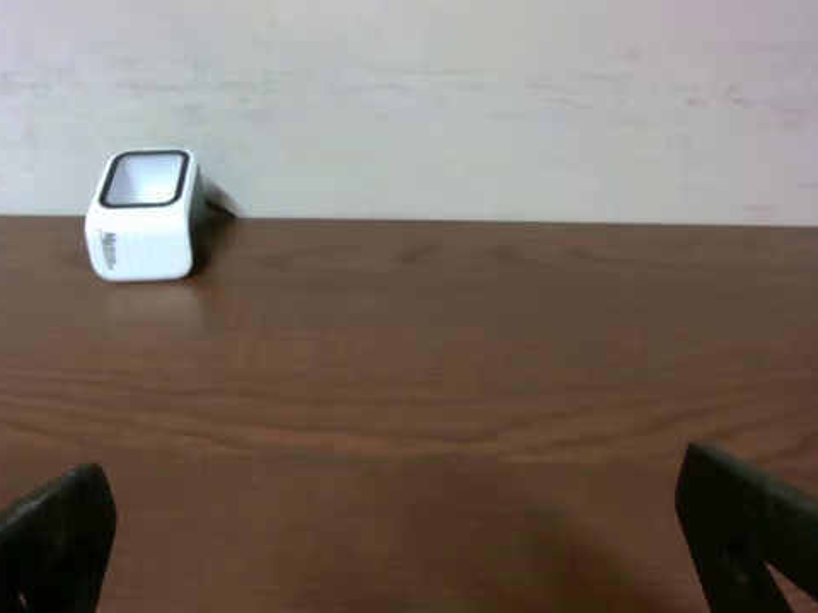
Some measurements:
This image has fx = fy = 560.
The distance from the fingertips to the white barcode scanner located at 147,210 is 17 inches.
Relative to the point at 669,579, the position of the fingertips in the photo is higher.
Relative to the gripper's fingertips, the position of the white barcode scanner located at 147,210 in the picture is higher.
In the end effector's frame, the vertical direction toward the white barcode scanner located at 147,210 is down.
